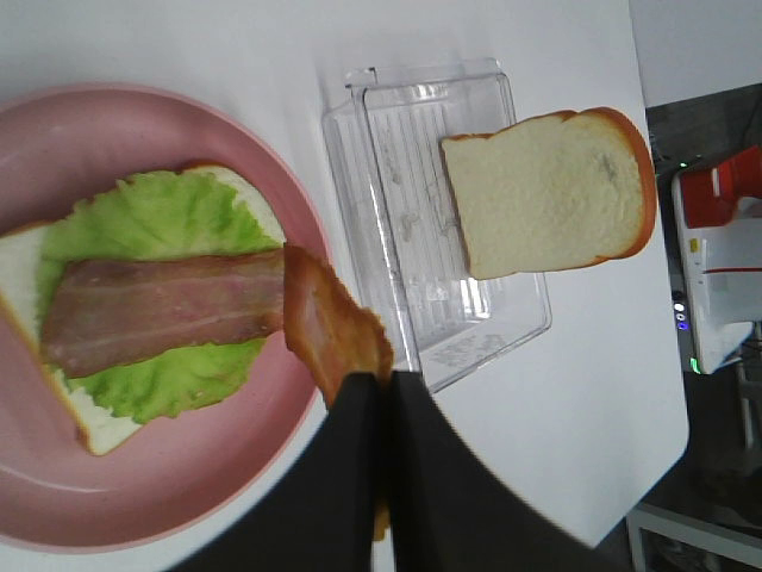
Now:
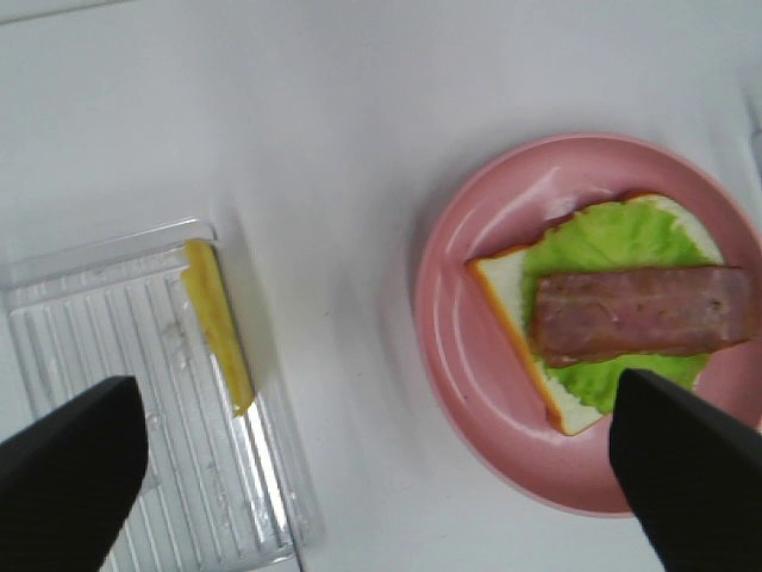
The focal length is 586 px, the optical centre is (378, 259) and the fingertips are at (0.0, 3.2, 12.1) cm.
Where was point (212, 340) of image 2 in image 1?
out of view
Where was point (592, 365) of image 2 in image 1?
[130, 366]
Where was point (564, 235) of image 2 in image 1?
[102, 208]
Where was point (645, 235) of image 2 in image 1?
[203, 211]
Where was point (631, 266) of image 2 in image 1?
[186, 246]
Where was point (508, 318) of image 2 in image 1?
[18, 318]
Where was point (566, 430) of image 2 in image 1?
[94, 450]
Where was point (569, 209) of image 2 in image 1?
[117, 175]
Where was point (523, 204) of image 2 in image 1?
[50, 165]
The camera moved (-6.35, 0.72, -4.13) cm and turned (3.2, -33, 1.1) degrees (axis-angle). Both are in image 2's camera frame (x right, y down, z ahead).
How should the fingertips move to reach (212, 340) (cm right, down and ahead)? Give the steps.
In image 1: out of view, so can't triangulate
Depth by eye ≈ 25.9 cm
Right of the camera = (x - centre x) × depth / focal length = (212 - 378) × 25.9 / 586 = -7.3 cm
Down from the camera = (y - centre y) × depth / focal length = (340 - 259) × 25.9 / 586 = 3.6 cm
From the fingertips = (right, down, depth) - fingertips = (-7.3, 3.6, 25.9) - (0.0, 3.2, 12.1) = (-7.3, 0.4, 13.8) cm
Would closing now pinch that exact spot? no
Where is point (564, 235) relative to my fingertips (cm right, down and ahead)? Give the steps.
In image 1: (102, 208)
Lens distortion: small
With the camera's turn undone = (102, 208) rotated by (-3.2, 33, -1.1) degrees = (458, 246)
Disparity in x = 458 - 564 = -106 px
Pixels from centre = 458 - 378 = 80 px
Depth = (focal length × move right - pixels from centre × move ahead) / disparity = (586 × (-6.35) - 80 × (-4.13)) / (-106) = (-3721.1 - (-330.4)) / (-106) = -3390.7 / (-106) = 32.0 cm
Right of the camera = (x - centre x) × depth / focal length = (564 - 378) × 32.0 / 586 = 10.2 cm
Down from the camera = (y - centre y) × depth / focal length = (235 - 259) × 32.0 / 586 = -1.3 cm
From the fingertips = (right, down, depth) - fingertips = (10.2, -1.3, 32.0) - (0.0, 3.2, 12.1) = (10.2, -4.5, 19.9) cm
Would closing now pinch that exact spot? no
